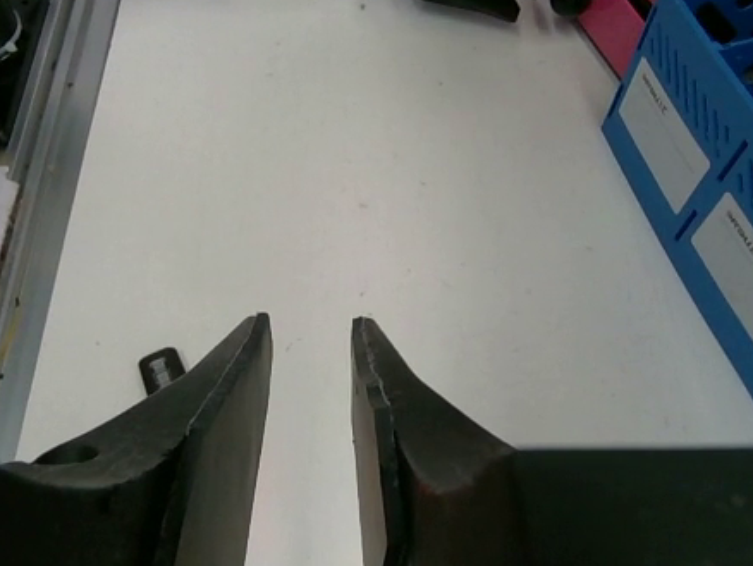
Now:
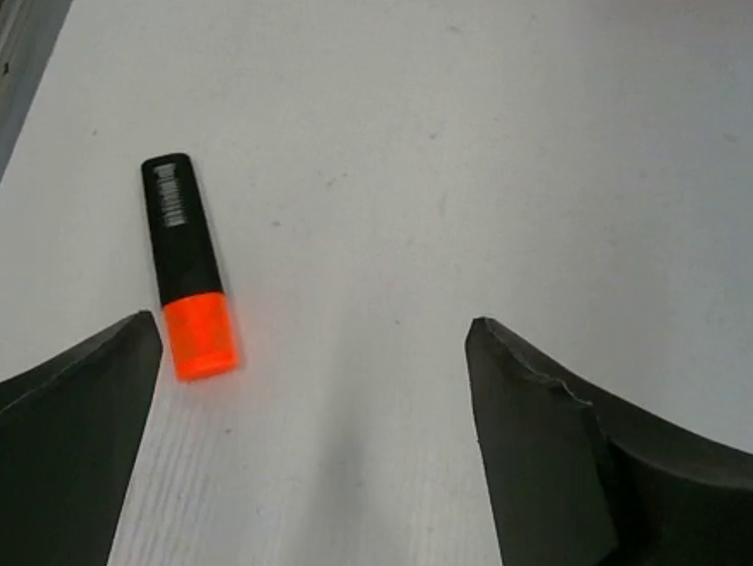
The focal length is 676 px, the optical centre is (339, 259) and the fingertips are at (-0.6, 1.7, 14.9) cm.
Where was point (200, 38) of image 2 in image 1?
[168, 252]
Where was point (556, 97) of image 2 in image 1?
[450, 243]
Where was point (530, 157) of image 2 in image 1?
[439, 295]
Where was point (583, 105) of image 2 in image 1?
[473, 245]
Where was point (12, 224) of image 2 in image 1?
[42, 428]
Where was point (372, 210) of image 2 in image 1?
[324, 362]
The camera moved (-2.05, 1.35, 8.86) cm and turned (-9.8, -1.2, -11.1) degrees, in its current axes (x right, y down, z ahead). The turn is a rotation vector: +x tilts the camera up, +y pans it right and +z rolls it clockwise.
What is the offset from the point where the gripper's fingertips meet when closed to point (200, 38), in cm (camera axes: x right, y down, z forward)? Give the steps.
Same point in image 1: (168, 252)
Lens distortion: small
With the camera's turn undone = (168, 252) rotated by (9.8, 1.2, 11.1) degrees = (195, 104)
Shift in y = 104 - 38 = 66 px
Pixels from centre = 104 - 259 = -155 px
Depth = (focal length * move down - pixels from centre * move ahead) / shift = (676 * 1.35 - (-155) * 8.86) / 66 = (912.6 - (-1373.3)) / 66 = 2285.9 / 66 = 34.6 cm
Right of the camera = (x - centre x) * depth / focal length = (200 - 339) * 34.6 / 676 = -7.1 cm
Down from the camera = (y - centre y) * depth / focal length = (38 - 259) * 34.6 / 676 = -11.3 cm
Offset = (right, down, depth) - fingertips = (-7.1, -11.3, 34.6) - (-0.6, 1.7, 14.9) = (-6.5, -13.0, 19.7) cm
Between the fingers? no
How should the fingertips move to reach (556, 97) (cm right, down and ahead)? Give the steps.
Same point in image 1: (450, 243)
Lens distortion: small
With the camera's turn undone = (450, 243) rotated by (9.8, 1.2, 11.1) degrees = (479, 150)
Shift in x = 479 - 556 = -77 px
Pixels from centre = 479 - 339 = 140 px
Depth = (focal length * move right - pixels from centre * move ahead) / shift = (676 * (-2.05) - 140 * 8.86) / (-77) = (-1385.8 - 1240.4) / (-77) = -2626.2 / (-77) = 34.1 cm
Right of the camera = (x - centre x) * depth / focal length = (556 - 339) * 34.1 / 676 = 10.9 cm
Down from the camera = (y - centre y) * depth / focal length = (97 - 259) * 34.1 / 676 = -8.2 cm
Offset = (right, down, depth) - fingertips = (10.9, -8.2, 34.1) - (-0.6, 1.7, 14.9) = (11.5, -9.9, 19.2) cm
Between the fingers? no
